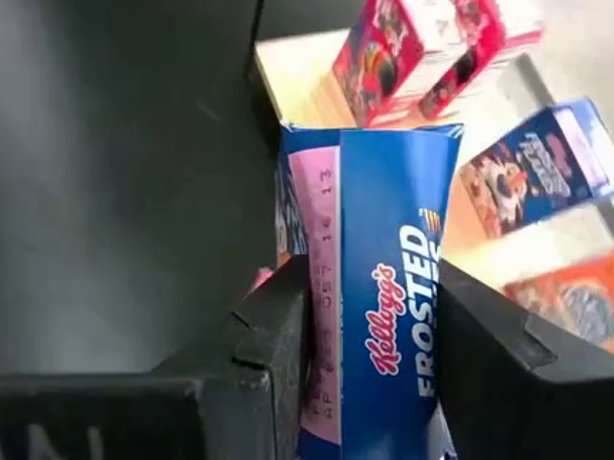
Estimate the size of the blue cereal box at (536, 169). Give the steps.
Real size: about 12.3 cm
Endpoints: (473, 199), (608, 137)
Size in the image = sqrt((608 - 473)^2 + (199 - 137)^2) = 149 px
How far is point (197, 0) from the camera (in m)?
0.468
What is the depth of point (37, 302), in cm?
34.2
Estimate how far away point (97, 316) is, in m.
0.350
